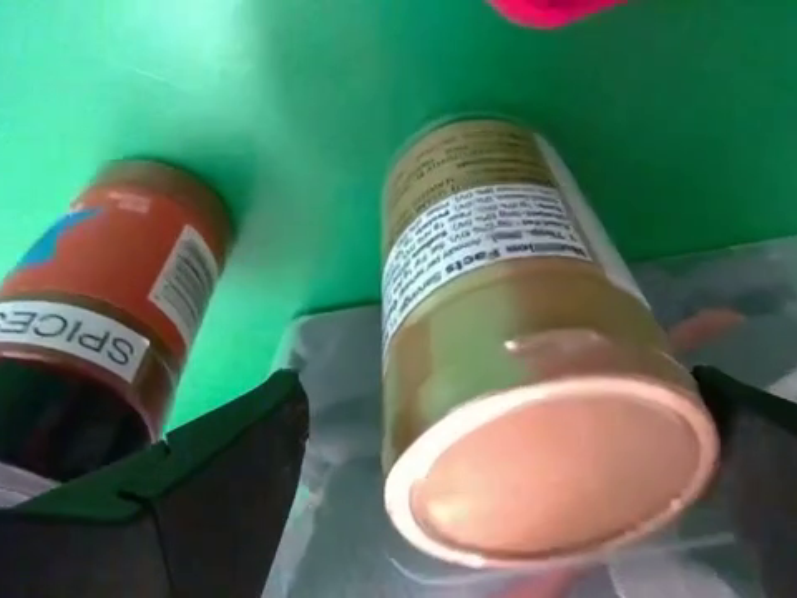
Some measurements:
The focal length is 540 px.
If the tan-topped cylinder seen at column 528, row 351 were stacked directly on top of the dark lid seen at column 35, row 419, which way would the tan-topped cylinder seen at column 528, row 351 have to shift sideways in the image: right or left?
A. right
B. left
B
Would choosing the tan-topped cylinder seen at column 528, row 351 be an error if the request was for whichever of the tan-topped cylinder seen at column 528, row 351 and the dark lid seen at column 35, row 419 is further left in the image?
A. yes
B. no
A
